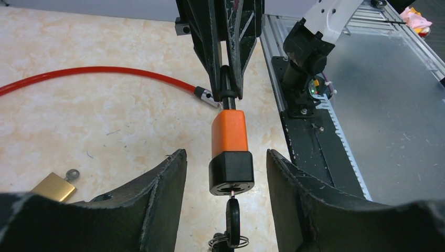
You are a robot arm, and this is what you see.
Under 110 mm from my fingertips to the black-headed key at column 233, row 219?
Yes.

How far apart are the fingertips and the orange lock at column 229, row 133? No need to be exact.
35 mm.

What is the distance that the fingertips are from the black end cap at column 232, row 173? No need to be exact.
42 mm.

